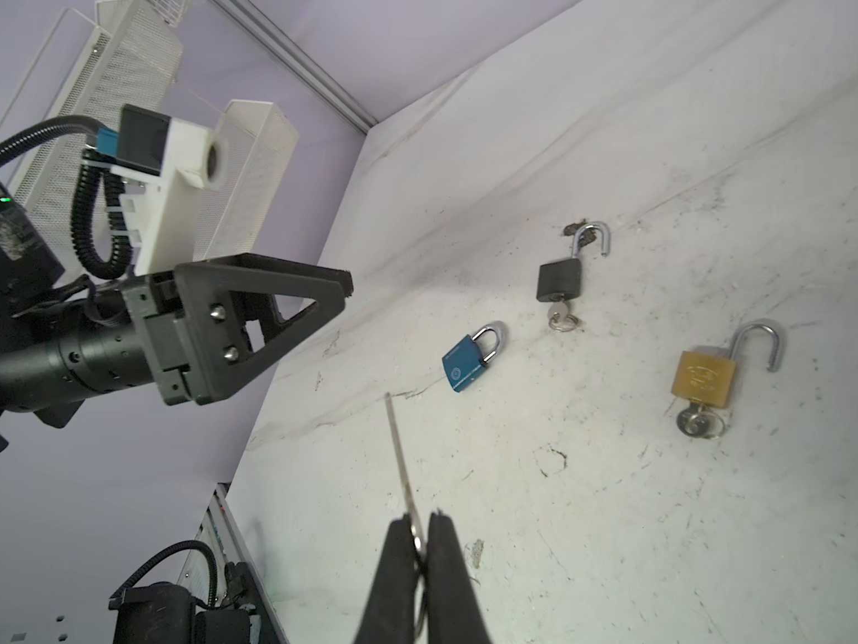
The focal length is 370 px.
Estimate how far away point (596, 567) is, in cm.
21.7
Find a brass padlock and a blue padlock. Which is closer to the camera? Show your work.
Brass padlock: at (703, 380), depth ≈ 20.5 cm
Blue padlock: at (466, 362), depth ≈ 32.8 cm
Comparison: 20.5 < 32.8
Closer: brass padlock
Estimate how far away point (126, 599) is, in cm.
35.7
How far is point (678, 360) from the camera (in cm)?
22.4
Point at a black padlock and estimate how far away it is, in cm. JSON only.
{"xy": [558, 274], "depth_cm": 29.5}
